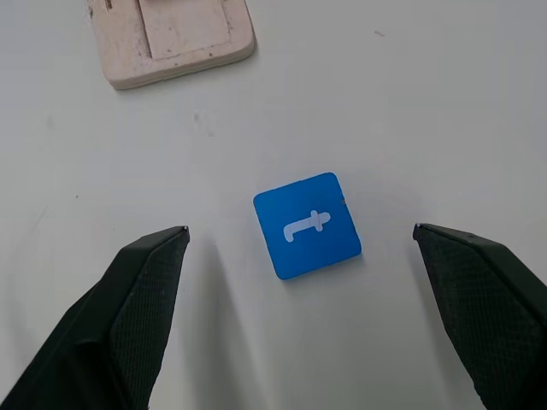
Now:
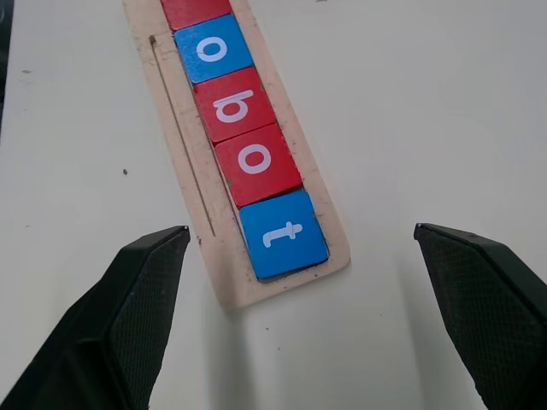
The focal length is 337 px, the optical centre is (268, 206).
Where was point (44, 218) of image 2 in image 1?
out of view
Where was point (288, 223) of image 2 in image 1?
moved
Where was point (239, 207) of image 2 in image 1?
moved
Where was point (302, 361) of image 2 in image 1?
[226, 218]
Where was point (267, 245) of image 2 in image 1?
moved
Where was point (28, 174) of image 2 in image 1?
out of view
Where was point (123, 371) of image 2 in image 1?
on the gripper
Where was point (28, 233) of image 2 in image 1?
out of view
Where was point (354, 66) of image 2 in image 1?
out of view
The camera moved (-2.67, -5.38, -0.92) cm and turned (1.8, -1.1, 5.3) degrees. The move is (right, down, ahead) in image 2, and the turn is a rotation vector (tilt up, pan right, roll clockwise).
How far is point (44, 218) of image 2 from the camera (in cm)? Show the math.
Same point in image 1: out of view, so can't triangulate
Depth ≈ 15.2 cm
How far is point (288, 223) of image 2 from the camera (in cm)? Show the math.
Same point in image 1: it moved, so can't triangulate
Depth ≈ 13.9 cm
